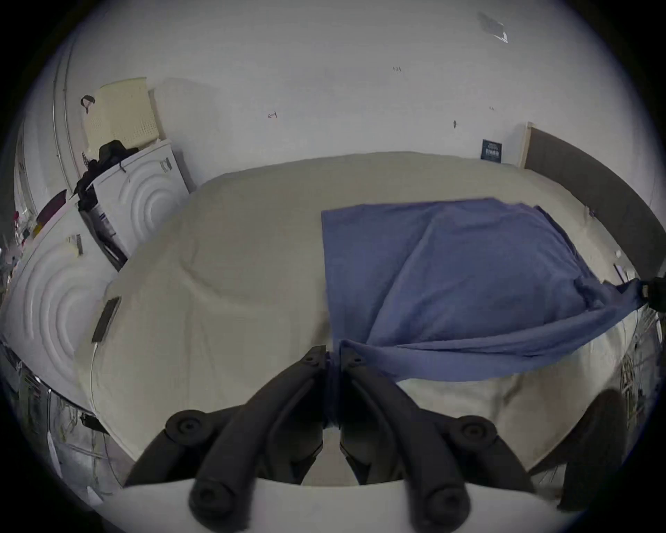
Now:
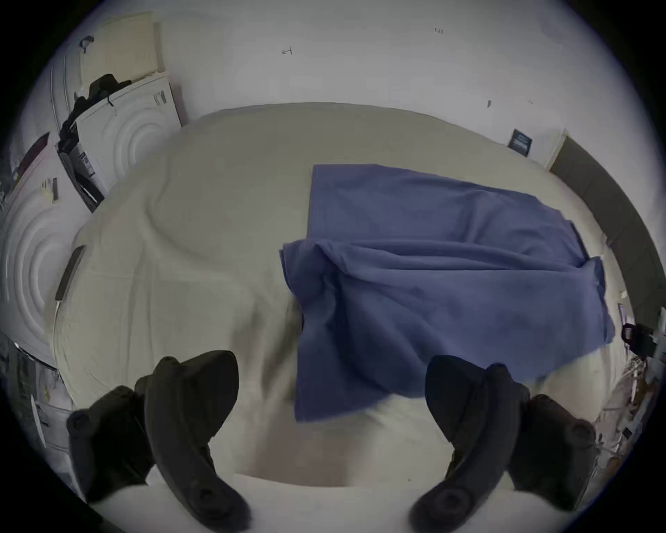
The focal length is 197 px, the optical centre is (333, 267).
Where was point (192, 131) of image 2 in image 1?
[203, 196]
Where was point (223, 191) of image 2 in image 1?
[250, 249]
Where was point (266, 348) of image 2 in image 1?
[303, 346]
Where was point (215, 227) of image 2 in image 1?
[252, 276]
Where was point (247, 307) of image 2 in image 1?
[287, 324]
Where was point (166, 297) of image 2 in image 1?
[222, 327]
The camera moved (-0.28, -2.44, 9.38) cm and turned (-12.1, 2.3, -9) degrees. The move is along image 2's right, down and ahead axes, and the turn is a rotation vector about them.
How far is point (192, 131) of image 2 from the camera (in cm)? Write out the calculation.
Same point in image 1: (203, 196)
Lens distortion: too large to triangulate
Depth by eye ~ 49.1 cm
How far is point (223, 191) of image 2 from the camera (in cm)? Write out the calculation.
Same point in image 1: (250, 249)
Lens distortion: too large to triangulate
Depth by eye ~ 24.5 cm
